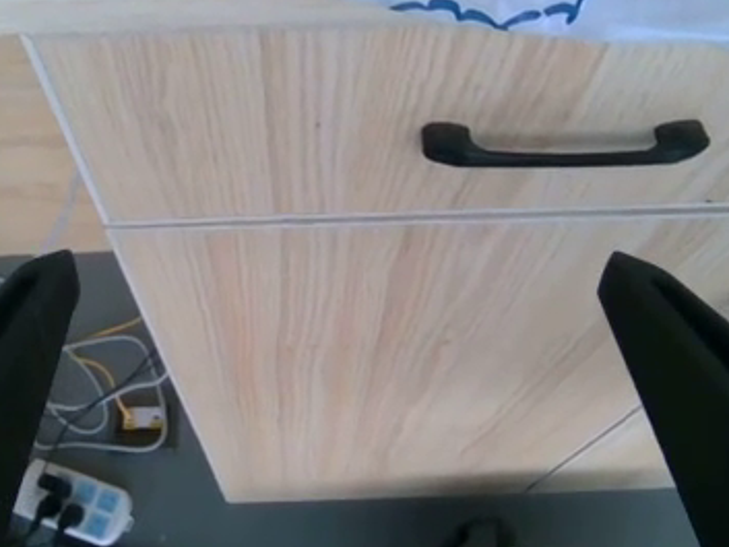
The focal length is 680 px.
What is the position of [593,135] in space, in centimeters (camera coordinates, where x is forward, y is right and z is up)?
(33.1, 10.4, 6.3)

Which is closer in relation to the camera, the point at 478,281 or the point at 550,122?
the point at 550,122

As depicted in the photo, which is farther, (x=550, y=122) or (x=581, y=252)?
(x=581, y=252)

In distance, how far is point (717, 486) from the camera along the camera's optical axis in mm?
101

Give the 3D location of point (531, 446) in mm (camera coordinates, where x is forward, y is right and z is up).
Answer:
(801, 188, -198)

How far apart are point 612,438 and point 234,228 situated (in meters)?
0.586

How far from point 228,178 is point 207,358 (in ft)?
0.719

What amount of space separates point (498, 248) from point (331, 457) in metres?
0.446

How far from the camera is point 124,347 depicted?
105.9 cm

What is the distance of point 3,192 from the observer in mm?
994

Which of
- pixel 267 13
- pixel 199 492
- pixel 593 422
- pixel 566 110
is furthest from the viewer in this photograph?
pixel 199 492

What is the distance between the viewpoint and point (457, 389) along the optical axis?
61.3 centimetres

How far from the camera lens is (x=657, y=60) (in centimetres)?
29.4

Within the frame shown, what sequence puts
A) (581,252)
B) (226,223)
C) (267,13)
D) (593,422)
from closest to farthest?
(267,13)
(226,223)
(581,252)
(593,422)

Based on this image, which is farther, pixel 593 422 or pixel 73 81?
pixel 593 422

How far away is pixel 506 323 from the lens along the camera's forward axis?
500 millimetres

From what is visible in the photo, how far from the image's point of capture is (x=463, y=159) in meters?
0.314

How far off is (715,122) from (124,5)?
0.855 ft

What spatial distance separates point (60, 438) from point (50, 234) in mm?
333

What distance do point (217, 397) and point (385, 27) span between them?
0.404m

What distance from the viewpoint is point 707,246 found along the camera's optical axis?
42.9 cm

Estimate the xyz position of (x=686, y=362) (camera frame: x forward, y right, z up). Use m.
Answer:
(0.108, 0.048, -0.013)

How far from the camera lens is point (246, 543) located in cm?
97.3
